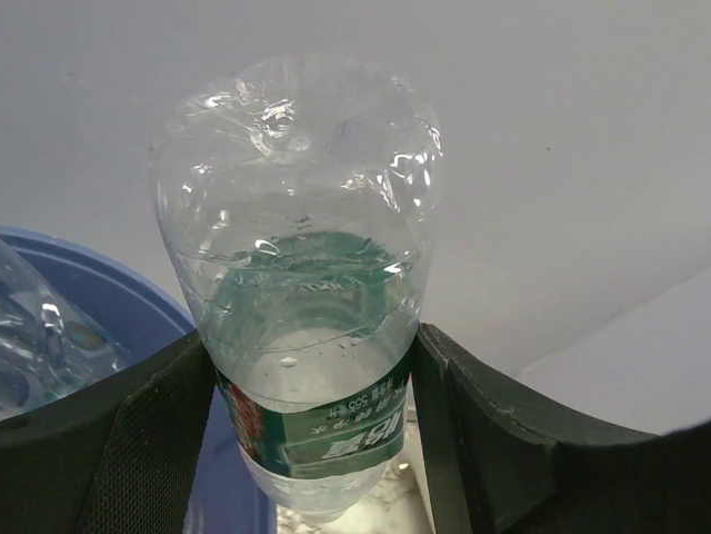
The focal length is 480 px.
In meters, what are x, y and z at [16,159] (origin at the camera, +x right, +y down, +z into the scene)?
(-0.240, -0.076, 0.329)

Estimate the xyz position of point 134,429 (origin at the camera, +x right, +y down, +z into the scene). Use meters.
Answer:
(-0.040, 0.029, 0.085)

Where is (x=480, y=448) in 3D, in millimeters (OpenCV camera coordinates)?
(21, 30, 81)

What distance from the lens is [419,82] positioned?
375mm

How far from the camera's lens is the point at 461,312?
2.363 ft

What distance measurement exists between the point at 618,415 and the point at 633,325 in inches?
6.94

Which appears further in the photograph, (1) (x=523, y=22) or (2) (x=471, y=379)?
(1) (x=523, y=22)

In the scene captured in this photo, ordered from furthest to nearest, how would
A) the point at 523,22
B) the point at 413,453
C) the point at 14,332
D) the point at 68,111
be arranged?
the point at 413,453 → the point at 523,22 → the point at 68,111 → the point at 14,332

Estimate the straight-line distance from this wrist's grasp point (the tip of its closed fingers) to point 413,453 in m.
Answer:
0.726

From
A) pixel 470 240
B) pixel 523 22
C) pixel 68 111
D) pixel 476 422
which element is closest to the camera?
pixel 476 422

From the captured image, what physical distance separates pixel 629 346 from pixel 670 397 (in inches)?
4.38

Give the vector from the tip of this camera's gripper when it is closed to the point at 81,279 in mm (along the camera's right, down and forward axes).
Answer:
(-147, -13, 125)

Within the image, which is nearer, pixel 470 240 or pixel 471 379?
pixel 471 379

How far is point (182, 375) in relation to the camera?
0.365ft

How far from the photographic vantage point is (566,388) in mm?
1000

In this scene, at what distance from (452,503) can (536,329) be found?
0.843 metres

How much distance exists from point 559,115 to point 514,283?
0.301m

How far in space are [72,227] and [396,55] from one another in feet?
0.964

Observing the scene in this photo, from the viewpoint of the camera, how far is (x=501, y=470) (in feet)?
0.234

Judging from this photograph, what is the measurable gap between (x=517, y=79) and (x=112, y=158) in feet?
1.067

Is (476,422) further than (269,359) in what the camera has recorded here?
No

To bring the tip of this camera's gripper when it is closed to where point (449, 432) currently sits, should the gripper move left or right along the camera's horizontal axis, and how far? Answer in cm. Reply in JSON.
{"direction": "right", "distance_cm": 3.3}

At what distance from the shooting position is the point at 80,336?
0.836 feet

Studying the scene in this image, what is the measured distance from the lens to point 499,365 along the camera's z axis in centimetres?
97.8

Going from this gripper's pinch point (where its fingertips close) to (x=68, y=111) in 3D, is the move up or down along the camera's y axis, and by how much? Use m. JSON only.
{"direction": "up", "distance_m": 0.125}

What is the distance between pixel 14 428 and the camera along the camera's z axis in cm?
7.0

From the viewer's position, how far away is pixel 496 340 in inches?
34.00
